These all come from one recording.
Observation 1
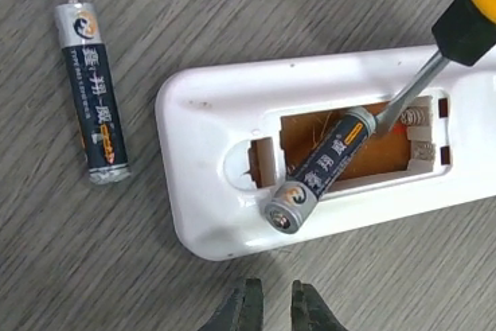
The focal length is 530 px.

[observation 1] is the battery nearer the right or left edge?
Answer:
left
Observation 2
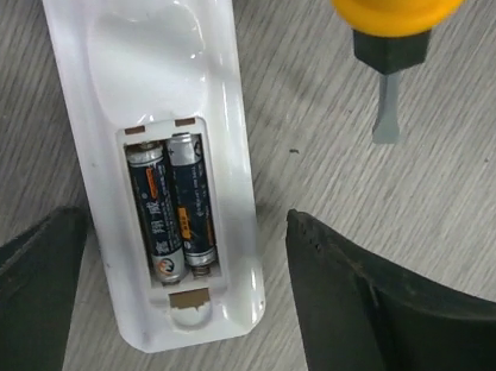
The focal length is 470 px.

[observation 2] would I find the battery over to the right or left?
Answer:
left
